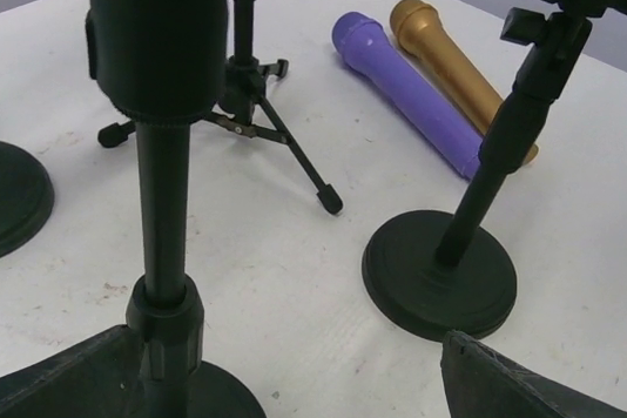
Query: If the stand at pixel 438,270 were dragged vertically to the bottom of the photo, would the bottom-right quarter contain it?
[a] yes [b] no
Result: [a]
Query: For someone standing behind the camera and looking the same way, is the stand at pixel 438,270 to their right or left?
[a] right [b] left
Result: [a]
